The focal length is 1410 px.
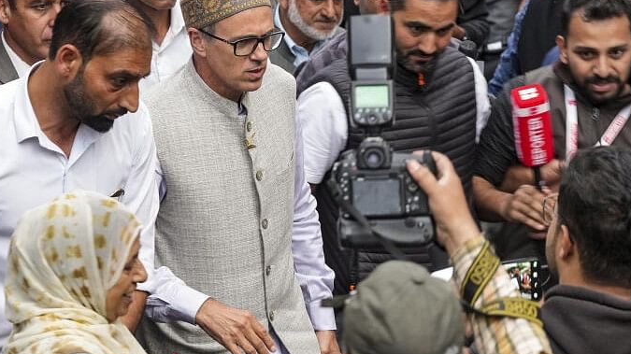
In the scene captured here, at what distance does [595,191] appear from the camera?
3.61m

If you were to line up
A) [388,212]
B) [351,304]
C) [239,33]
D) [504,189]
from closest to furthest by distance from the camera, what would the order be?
[351,304] → [388,212] → [239,33] → [504,189]

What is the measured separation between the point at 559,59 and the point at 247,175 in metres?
1.65

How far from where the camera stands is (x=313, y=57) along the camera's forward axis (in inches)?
229

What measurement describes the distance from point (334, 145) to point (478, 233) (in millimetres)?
2129

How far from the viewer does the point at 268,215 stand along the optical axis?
473 centimetres

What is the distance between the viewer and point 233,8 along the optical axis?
15.2ft

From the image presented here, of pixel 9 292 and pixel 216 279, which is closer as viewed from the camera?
pixel 9 292

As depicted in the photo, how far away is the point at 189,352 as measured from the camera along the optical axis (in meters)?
4.69

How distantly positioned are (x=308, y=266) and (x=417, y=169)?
1.93 m

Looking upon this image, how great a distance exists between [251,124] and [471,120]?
3.58 feet

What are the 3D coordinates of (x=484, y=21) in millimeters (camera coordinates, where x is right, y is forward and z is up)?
(949, 7956, 876)

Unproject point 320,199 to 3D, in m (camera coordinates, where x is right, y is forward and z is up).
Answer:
(0.02, 5.48, -0.09)

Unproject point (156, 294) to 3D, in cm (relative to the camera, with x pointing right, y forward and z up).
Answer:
(-50, 441, -37)

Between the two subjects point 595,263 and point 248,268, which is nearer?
point 595,263

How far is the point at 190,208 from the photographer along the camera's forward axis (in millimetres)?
4624

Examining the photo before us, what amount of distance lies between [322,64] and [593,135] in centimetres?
110

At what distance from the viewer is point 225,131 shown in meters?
4.68

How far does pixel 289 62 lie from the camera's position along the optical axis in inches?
274

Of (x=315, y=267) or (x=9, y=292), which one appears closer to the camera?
(x=9, y=292)

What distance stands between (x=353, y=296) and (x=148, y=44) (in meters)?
1.72

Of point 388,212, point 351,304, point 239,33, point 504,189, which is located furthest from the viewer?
point 504,189

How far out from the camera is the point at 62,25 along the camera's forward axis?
4.20 m
